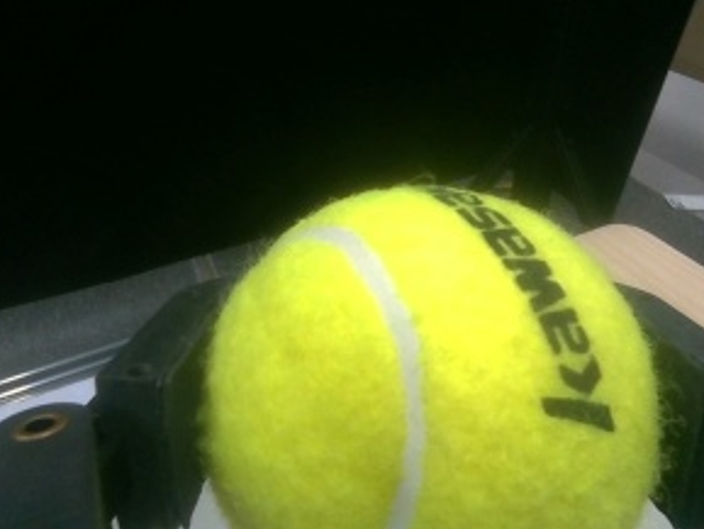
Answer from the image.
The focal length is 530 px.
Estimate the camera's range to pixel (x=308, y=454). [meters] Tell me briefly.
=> Pixel (x=308, y=454) is at a depth of 0.062 m.
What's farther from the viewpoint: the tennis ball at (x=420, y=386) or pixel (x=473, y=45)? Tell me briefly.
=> Depth comparison of the tennis ball at (x=420, y=386) and pixel (x=473, y=45): the farther is pixel (x=473, y=45).
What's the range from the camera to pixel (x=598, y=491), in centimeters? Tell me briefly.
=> The camera is separated from pixel (x=598, y=491) by 5.9 cm.
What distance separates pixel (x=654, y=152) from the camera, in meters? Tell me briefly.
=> The distance from the camera to pixel (x=654, y=152) is 1.897 m.
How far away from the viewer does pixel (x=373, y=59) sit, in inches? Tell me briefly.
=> The estimated depth of pixel (x=373, y=59) from the camera is 40.4 in.
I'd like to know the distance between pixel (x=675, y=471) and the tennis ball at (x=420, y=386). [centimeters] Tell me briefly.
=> The segment joining pixel (x=675, y=471) and the tennis ball at (x=420, y=386) has a length of 4.4 cm.
